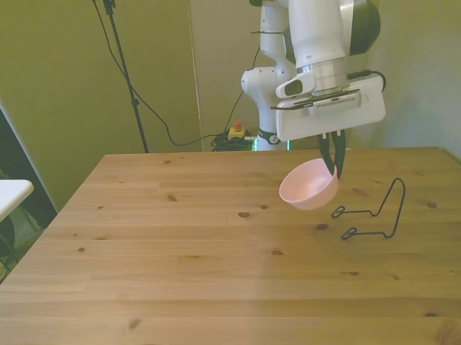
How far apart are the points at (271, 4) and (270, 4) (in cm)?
0.4
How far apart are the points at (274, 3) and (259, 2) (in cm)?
4.3
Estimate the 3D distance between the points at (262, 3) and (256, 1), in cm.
2.3
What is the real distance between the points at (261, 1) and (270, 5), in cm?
3.6
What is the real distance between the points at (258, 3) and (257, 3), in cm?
0.4
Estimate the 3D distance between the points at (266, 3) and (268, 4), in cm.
1.0
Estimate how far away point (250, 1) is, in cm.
85.7
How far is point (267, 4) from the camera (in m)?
0.858
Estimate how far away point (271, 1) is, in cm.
84.4
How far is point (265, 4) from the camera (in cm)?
85.8
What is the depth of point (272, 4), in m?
0.857
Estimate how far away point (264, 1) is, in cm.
84.4
